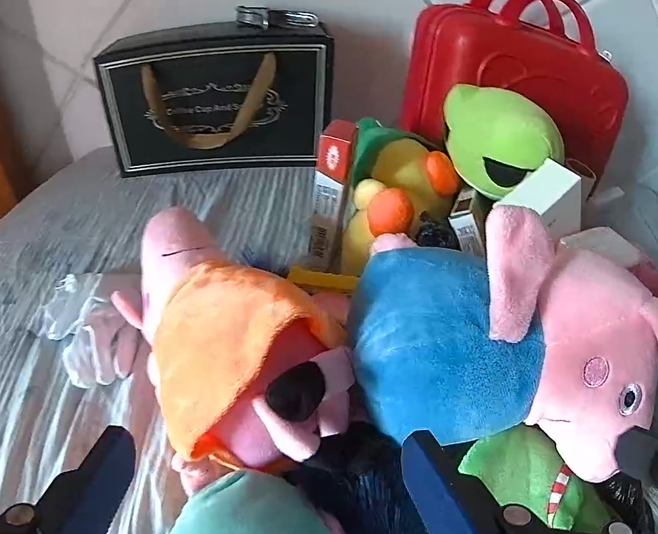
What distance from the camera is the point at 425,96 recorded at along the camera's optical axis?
428mm

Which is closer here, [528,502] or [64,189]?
[528,502]

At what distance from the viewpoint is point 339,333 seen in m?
0.188

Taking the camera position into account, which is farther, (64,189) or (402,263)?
(64,189)

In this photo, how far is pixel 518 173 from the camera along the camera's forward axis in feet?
0.975

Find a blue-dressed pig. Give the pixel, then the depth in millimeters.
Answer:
(450, 340), 166 millimeters

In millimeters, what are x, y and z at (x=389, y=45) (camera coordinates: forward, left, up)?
(502, -94, 310)

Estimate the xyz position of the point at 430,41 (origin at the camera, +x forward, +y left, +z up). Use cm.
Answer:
(38.6, -11.8, 24.9)

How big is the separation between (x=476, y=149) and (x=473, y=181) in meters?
0.032

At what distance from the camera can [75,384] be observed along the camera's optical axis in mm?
251

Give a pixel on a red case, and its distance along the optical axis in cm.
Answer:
(523, 71), 36.8 cm

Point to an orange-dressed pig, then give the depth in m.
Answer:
(240, 340), 0.173 m

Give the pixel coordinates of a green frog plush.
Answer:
(503,136)

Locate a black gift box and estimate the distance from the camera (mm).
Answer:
[214, 103], 425 mm

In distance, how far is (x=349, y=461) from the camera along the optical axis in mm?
179

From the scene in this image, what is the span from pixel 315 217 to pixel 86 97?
418 millimetres

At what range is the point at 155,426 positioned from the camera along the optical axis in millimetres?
247

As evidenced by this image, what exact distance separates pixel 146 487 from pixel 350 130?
0.975 feet

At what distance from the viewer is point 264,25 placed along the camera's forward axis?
395 millimetres

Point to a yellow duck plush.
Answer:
[398, 189]

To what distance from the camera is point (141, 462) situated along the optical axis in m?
0.228

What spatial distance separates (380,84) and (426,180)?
26.4 cm

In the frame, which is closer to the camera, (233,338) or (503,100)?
(233,338)
